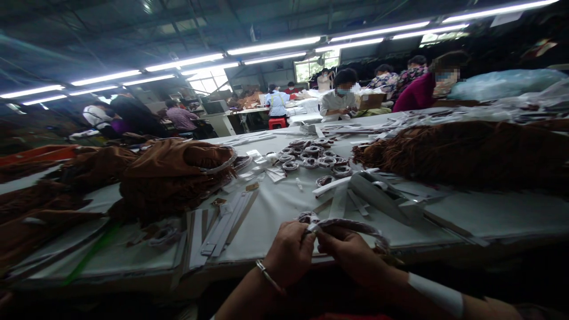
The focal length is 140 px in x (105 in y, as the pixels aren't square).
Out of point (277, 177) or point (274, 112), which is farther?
point (274, 112)

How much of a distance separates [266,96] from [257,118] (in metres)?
1.921

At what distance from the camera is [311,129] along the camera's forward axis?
1.181 m

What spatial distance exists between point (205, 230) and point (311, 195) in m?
0.404

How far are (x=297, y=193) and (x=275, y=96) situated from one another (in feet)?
9.441

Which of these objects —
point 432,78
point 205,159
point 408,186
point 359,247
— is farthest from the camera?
point 432,78

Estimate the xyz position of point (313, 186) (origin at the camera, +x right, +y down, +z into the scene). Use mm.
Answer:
(132, 146, 589)

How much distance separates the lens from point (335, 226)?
0.290 meters

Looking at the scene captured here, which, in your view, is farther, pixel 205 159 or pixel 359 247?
pixel 205 159

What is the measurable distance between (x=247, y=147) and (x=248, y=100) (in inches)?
116.62

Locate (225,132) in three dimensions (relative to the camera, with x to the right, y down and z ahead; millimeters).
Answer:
(-949, -616, 2300)

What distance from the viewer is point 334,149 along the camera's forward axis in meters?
0.845

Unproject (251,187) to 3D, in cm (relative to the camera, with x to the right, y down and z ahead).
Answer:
(-14.6, 17.0, 65.2)

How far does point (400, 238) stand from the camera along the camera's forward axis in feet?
1.153

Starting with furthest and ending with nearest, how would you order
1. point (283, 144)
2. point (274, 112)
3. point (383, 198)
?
point (274, 112) → point (283, 144) → point (383, 198)

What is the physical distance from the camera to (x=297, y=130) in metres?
1.289

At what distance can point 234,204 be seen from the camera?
1.847 ft

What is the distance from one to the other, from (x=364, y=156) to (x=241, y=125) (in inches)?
123.11

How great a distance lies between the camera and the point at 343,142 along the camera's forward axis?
94.7 cm

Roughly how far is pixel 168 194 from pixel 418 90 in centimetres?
229.7

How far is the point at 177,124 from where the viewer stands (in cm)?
282.6

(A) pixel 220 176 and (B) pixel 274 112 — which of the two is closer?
(A) pixel 220 176

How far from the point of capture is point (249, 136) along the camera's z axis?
1.336 meters
